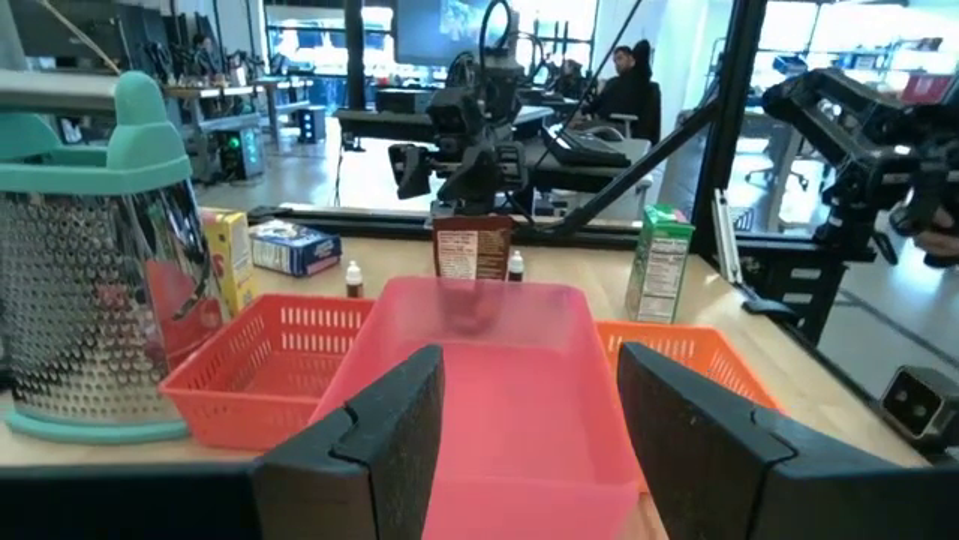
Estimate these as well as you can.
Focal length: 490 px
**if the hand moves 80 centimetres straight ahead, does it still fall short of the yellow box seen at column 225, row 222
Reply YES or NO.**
NO

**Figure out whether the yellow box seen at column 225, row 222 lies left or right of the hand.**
left

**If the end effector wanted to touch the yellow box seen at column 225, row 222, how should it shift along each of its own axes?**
24.4 centimetres to the left / 4.9 centimetres down / 32.7 centimetres forward

